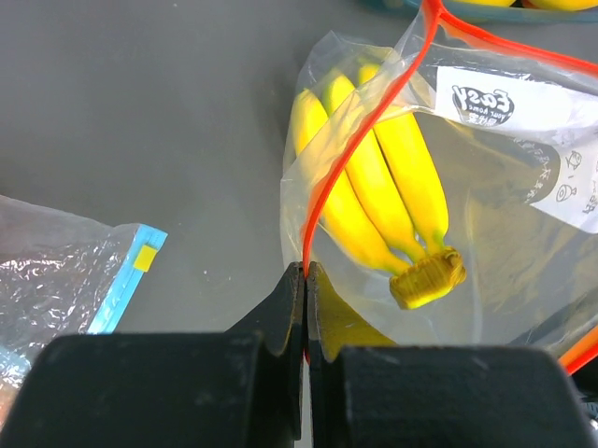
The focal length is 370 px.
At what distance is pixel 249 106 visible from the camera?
0.31 m

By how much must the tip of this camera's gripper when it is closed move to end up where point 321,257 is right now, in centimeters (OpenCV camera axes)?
(1.6, 1.1, 19.4)

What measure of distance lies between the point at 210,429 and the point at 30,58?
0.32 m

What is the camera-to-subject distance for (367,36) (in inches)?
13.55

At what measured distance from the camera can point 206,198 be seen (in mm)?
301

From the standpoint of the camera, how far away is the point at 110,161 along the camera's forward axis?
0.27 meters

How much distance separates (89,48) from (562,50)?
514 mm

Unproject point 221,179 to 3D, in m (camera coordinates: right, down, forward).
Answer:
(-0.068, -0.038, 0.305)

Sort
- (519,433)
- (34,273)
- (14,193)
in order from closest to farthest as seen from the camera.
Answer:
1. (519,433)
2. (34,273)
3. (14,193)

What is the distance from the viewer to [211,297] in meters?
0.31

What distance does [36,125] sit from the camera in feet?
0.84

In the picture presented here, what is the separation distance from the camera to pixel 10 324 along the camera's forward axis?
207 millimetres

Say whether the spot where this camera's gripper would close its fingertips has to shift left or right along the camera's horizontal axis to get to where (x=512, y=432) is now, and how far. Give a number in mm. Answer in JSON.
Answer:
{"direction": "right", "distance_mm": 16}

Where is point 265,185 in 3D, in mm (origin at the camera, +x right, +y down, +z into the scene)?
(-33, -34, 319)

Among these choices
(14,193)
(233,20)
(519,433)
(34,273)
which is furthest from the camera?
(233,20)

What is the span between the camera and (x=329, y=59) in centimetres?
33.2

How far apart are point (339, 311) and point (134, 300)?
0.24 m

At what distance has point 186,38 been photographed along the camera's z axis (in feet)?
0.94

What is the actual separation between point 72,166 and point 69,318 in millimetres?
118

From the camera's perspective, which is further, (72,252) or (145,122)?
(145,122)

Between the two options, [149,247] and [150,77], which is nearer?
[149,247]

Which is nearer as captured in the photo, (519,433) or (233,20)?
(519,433)

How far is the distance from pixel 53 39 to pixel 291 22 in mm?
184

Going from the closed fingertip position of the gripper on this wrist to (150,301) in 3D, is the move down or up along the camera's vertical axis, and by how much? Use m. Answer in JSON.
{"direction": "down", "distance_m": 0.043}

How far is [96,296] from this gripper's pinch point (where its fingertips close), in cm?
13.5

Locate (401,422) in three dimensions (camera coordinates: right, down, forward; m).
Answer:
(0.008, 0.016, 0.030)

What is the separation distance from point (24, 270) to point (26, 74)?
0.14m
